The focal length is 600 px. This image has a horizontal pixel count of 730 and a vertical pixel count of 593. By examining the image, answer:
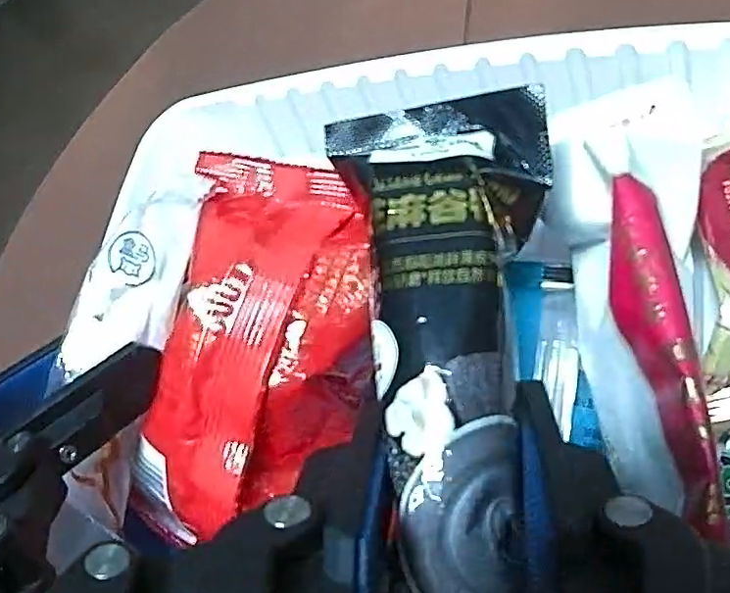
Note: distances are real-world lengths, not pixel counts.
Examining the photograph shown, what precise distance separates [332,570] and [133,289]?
0.379 feet

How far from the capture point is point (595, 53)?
0.519 ft

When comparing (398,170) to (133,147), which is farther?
(133,147)

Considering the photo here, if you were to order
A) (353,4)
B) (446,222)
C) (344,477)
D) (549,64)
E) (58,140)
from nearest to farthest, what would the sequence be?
(344,477) < (446,222) < (549,64) < (353,4) < (58,140)

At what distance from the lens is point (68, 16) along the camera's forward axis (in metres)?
1.875

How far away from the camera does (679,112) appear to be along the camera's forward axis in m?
0.146

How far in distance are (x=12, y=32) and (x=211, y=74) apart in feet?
8.626

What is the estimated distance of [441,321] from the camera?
0.109 m

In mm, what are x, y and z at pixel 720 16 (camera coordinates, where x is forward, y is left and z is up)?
(167, -123, 98)

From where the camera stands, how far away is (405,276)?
0.377 feet

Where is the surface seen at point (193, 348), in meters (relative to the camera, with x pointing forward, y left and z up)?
(0.149, 0.044, -0.014)

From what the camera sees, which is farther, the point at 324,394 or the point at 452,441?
the point at 324,394

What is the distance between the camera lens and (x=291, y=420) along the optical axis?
141mm

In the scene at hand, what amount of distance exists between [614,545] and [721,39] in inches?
5.64

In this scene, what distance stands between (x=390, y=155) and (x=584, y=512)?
0.081m

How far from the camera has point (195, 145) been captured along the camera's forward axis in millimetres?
245

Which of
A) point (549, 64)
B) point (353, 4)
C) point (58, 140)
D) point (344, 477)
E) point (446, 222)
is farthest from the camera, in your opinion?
point (58, 140)

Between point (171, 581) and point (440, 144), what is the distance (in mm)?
97

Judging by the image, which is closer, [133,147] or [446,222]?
[446,222]

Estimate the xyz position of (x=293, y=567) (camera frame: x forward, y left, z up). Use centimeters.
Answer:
(7.5, 1.0, -3.6)

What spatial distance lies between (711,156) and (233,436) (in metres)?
0.146

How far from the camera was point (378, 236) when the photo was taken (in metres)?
0.120

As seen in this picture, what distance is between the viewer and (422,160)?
12.2 cm
